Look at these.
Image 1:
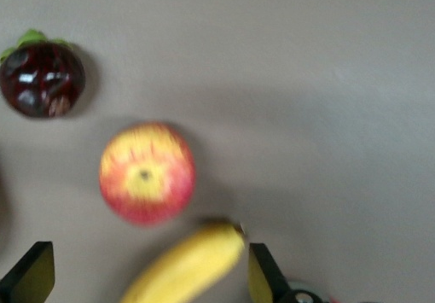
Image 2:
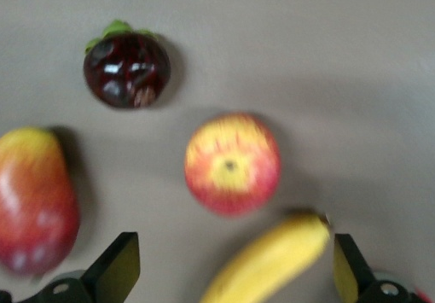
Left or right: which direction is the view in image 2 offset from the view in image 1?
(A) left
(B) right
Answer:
(A) left
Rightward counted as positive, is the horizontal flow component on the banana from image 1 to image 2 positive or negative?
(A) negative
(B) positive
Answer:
(B) positive
